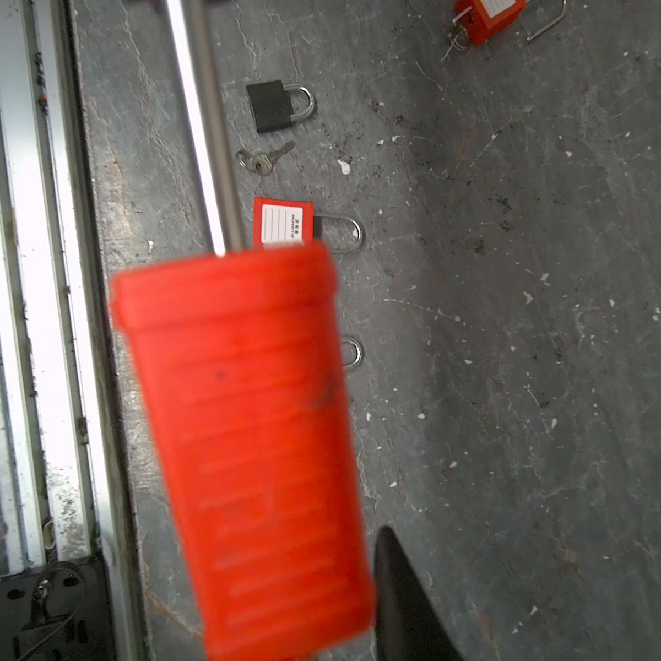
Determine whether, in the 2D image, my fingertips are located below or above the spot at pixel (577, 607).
above

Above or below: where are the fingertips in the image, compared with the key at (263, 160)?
below

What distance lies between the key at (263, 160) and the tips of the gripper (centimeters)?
27.6 cm

